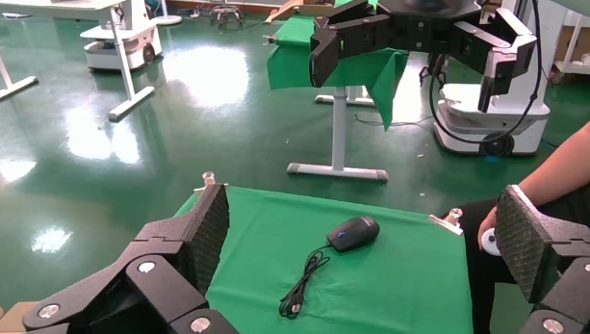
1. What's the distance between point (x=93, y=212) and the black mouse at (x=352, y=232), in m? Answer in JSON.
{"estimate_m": 1.95}
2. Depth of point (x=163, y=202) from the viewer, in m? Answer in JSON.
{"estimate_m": 2.41}
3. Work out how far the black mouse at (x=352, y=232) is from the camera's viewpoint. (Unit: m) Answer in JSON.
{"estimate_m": 0.79}
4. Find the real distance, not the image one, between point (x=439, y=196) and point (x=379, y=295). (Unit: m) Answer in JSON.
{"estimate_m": 1.81}
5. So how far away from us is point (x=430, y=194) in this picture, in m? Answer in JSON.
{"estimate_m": 2.39}
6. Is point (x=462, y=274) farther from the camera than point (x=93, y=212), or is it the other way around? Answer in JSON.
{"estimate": "point (x=93, y=212)"}
